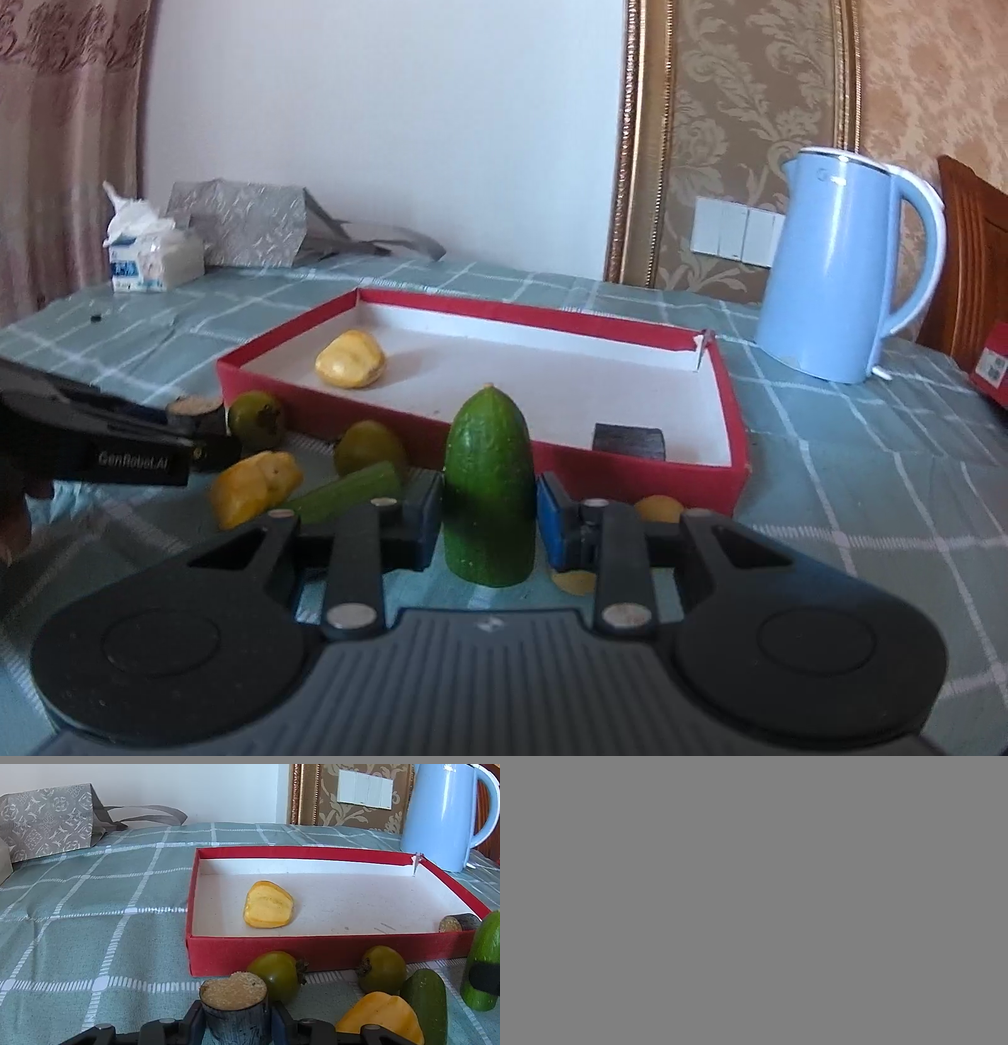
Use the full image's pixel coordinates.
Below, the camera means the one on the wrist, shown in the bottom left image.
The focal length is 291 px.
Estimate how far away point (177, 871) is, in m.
0.366
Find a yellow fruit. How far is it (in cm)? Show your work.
Pixel: (269, 909)
Endpoints: (245, 901), (294, 911)
Size in the image = √((294 - 245)² + (911 - 901)²) = 50 px
Physical size ≈ 4.4 cm
Distance from the camera = focal length × physical size / size in the image = 291 × 4.4 / 50 = 25.6 cm
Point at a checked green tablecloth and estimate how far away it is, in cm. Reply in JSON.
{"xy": [59, 920], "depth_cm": 26.2}
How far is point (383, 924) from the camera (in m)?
0.264
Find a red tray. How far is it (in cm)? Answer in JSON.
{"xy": [259, 949], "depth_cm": 18.8}
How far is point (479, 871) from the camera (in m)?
0.481
